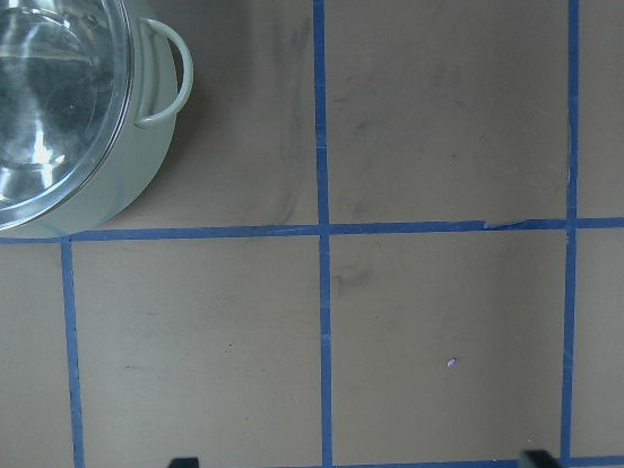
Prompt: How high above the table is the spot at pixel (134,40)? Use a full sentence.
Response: The spot at pixel (134,40) is 13.1 cm above the table.

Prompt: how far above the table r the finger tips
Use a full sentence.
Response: The tool tip's height over the table is 34.3 cm.

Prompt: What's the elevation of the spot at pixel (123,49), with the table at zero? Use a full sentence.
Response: Measured up from the table, the spot at pixel (123,49) is at 13.1 cm.

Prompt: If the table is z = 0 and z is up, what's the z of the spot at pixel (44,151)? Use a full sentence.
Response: Relative to the table, the height of the spot at pixel (44,151) is 5.8 cm.

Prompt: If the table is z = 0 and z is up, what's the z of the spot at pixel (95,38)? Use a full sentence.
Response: The spot at pixel (95,38) is 6.2 cm above the table.

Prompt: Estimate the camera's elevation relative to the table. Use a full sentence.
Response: The camera is 49.5 cm above the table.

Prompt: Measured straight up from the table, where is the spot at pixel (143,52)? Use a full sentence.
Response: The spot at pixel (143,52) is 12.3 cm above the table.

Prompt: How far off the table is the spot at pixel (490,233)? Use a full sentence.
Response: The spot at pixel (490,233) is 0.0 cm above the table.

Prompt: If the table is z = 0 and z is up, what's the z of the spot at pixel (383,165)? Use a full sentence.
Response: The spot at pixel (383,165) is 0.0 cm above the table.

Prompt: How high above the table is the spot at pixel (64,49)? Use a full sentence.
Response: The spot at pixel (64,49) is 5.6 cm above the table.

